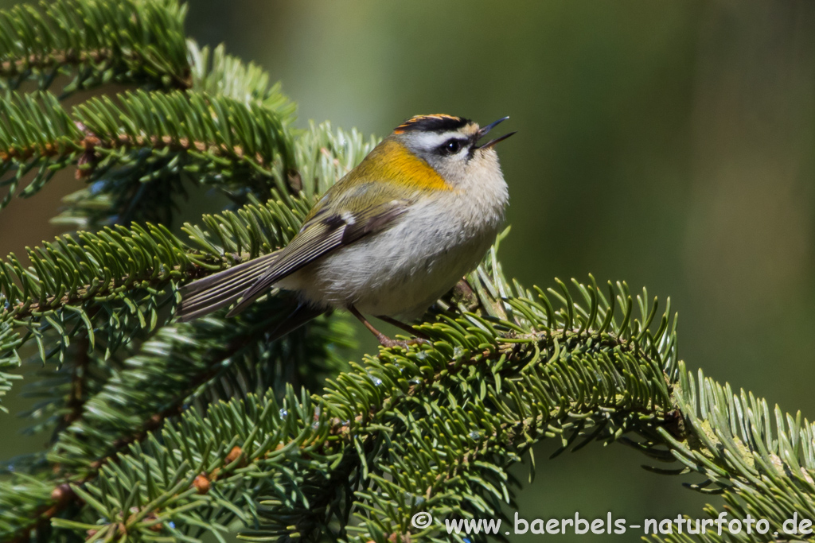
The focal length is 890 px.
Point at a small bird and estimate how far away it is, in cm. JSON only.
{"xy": [380, 232], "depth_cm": 22.1}
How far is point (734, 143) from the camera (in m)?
0.22
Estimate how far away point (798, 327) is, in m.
0.21
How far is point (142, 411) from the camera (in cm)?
18.6
